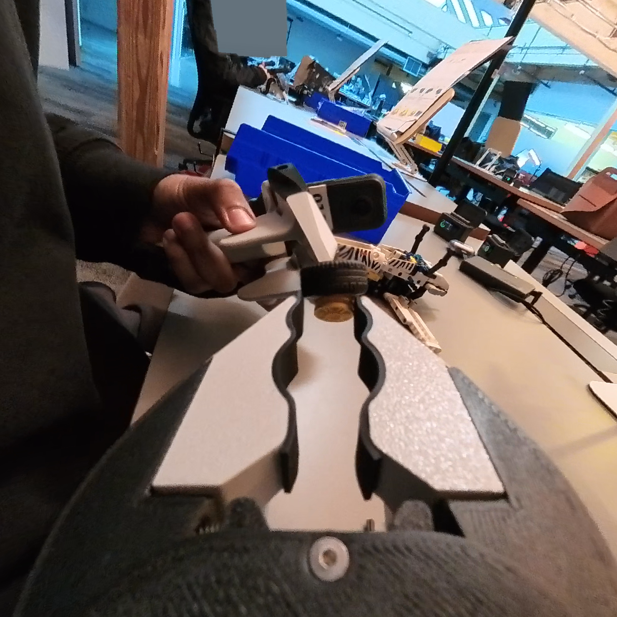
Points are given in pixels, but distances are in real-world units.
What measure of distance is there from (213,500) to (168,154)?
3282 mm

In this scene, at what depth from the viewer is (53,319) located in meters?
0.190

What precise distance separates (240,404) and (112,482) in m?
0.028

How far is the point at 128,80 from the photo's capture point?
163.4 centimetres

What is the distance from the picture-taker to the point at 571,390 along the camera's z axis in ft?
1.307

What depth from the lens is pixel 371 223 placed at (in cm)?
29.9

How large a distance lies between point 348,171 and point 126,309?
1.226 feet

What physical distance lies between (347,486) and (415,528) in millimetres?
171

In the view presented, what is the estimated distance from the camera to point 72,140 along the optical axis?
279 millimetres

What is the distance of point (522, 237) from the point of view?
2.408 ft

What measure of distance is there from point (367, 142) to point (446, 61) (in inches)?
20.96

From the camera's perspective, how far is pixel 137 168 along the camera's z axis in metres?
0.275

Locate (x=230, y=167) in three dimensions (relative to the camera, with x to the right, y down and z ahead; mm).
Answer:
(-119, -220, 555)

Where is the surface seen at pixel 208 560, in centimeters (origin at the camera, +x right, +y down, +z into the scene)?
(-1.5, 3.7, 4.9)

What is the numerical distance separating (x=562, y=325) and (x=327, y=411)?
568 mm

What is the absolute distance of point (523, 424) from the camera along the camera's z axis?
1.028 ft

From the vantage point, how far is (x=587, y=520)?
53 mm

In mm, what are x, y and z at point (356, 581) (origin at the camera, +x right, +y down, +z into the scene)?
(7, 39, 45)
